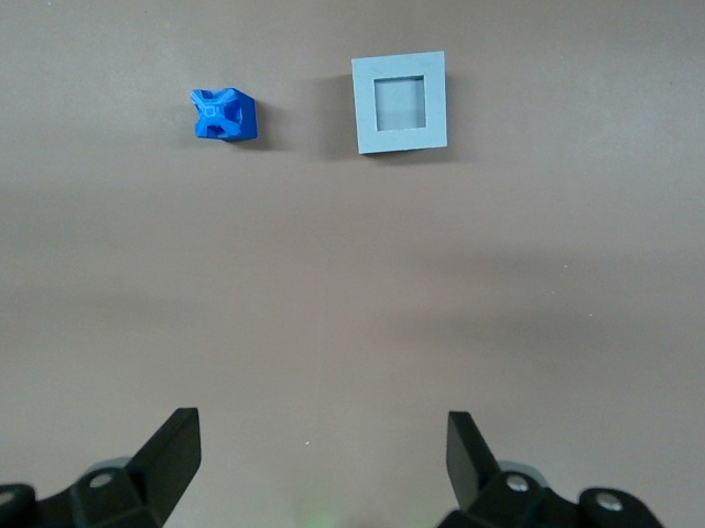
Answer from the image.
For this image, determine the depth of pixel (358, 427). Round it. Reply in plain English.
The distance between the lens and pixel (358, 427) is 60 centimeters.
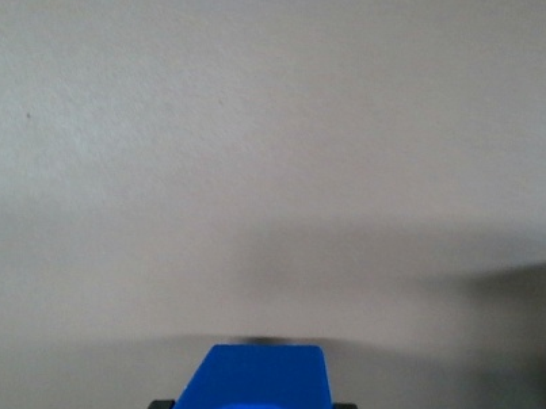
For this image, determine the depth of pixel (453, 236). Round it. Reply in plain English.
The distance between the lens and pixel (453, 236) is 22 centimeters.
